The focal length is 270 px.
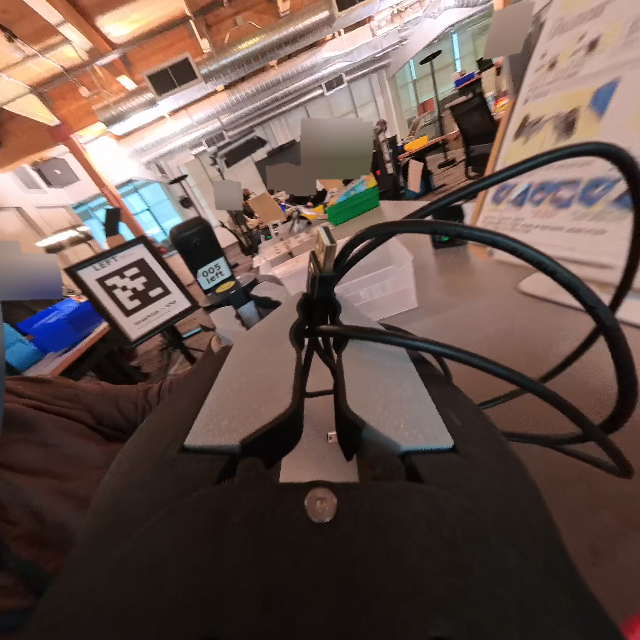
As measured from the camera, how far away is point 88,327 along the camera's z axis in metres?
1.715

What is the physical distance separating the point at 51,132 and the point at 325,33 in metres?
4.320

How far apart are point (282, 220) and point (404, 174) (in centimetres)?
352.4

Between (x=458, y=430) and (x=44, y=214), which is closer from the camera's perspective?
(x=458, y=430)

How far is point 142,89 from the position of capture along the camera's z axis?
11.958 ft

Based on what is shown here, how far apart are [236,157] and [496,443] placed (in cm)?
201.8

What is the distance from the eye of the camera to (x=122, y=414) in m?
0.441

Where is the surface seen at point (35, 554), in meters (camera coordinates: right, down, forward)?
(-0.275, 0.227, 0.260)

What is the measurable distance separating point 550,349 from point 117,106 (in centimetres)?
536.2

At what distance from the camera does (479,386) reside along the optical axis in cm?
32.4

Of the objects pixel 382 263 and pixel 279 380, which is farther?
pixel 382 263

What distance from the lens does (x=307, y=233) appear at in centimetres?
154.5

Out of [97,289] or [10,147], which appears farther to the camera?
[10,147]

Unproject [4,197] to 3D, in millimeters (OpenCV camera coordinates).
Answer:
(-4805, -1869, 4085)

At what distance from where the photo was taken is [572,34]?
310mm

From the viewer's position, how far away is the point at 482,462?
0.199 ft

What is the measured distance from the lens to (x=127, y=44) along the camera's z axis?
10.073ft

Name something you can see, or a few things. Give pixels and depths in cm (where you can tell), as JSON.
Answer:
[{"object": "cables", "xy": [519, 256]}, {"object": "table", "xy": [485, 311], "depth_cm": 42.8}]
